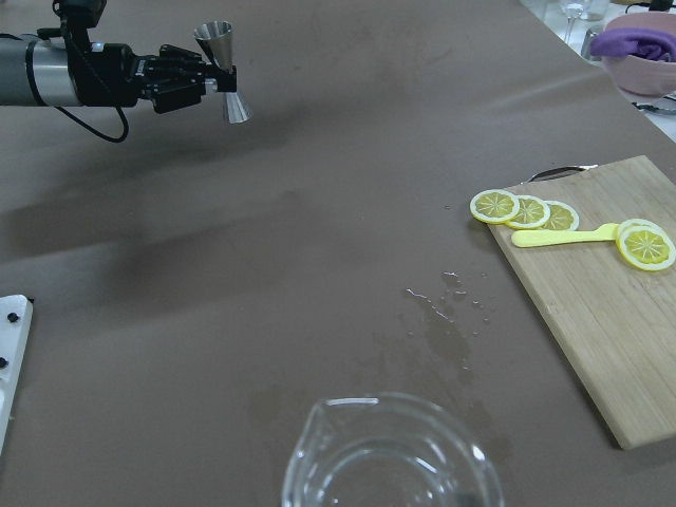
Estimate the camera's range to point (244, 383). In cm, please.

50.8 centimeters.

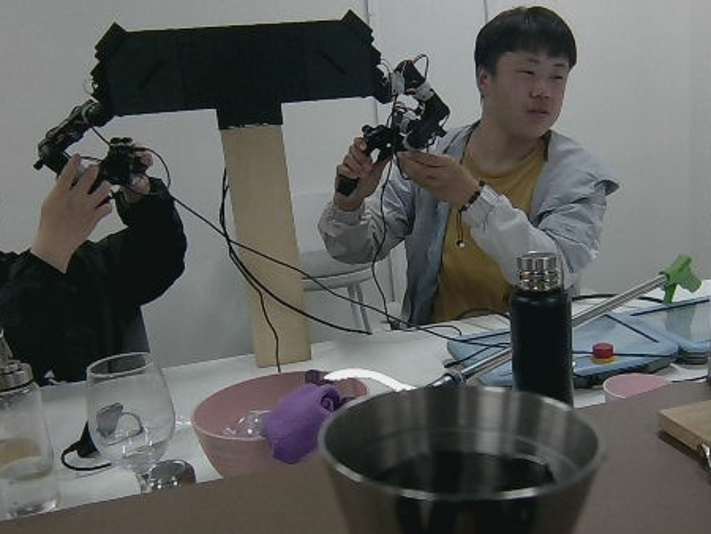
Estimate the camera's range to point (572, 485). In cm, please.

20.9 centimeters.

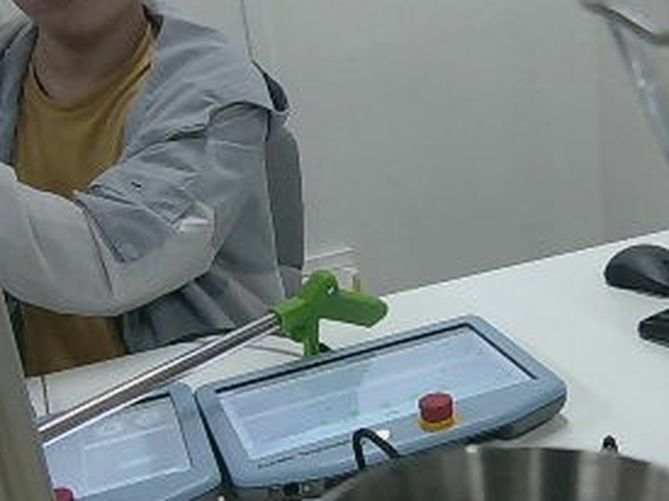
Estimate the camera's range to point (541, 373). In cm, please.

99.3 centimeters.

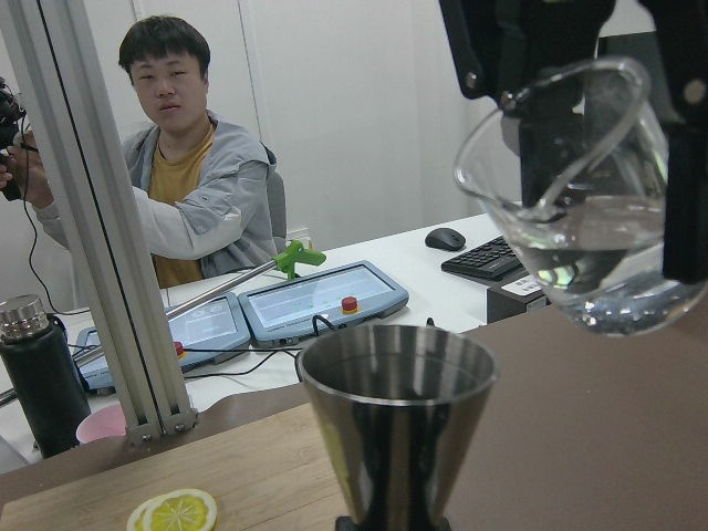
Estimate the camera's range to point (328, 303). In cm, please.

98.2 centimeters.

